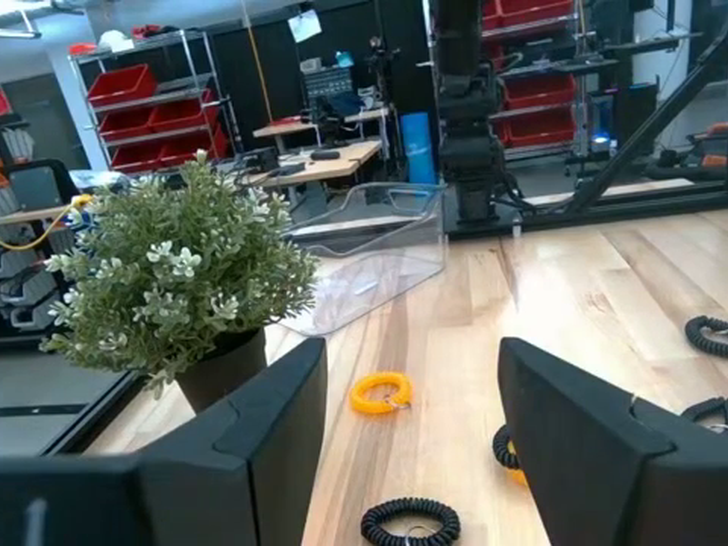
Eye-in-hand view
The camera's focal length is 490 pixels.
Cropping slivers off the image's lower edge, which object is lost sooner, the orange keychain near (389, 378) or the plant?
The orange keychain.
Sweeping a ruler's edge top-to-bottom across the picture, which object does it meet first, the plant or the orange keychain near (389, 378)?
The plant.
Quick one: tapping the black spring keychain near (405, 507) to move it nearer the plant. right or left side, as seen in the image?
Right.
Should an alarm that triggers when the plant is right of the gripper in the camera view stay silent?
Yes.
